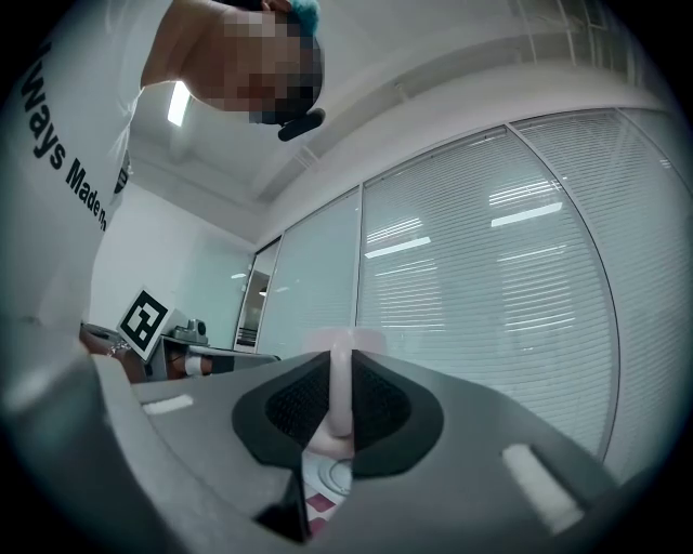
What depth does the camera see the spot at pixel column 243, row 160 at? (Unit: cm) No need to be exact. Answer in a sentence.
The estimated depth of the spot at pixel column 243, row 160 from the camera is 208 centimeters.
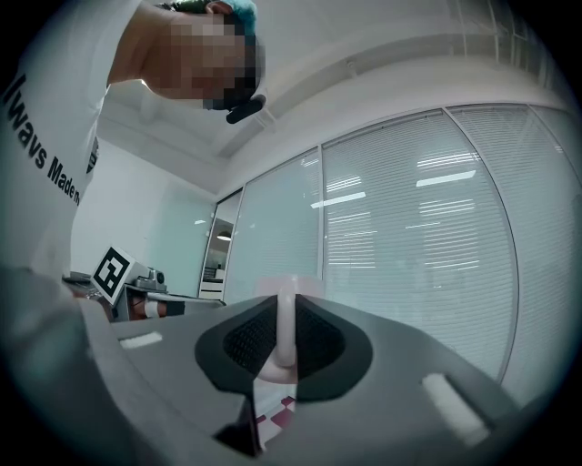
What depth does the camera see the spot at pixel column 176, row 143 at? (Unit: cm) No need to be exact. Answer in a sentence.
The estimated depth of the spot at pixel column 176, row 143 from the camera is 193 centimeters.
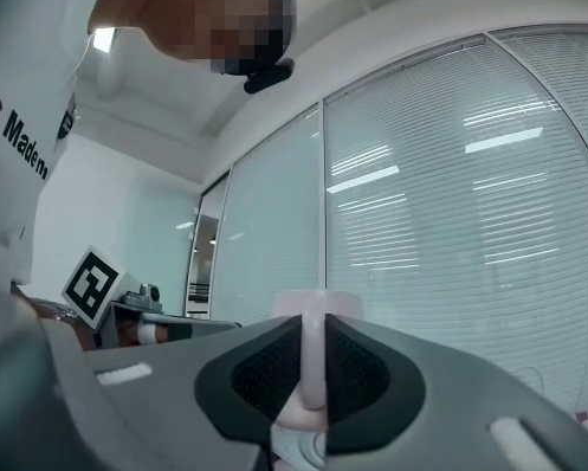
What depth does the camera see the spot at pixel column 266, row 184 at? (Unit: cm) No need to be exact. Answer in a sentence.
The estimated depth of the spot at pixel column 266, row 184 from the camera is 123 centimeters.
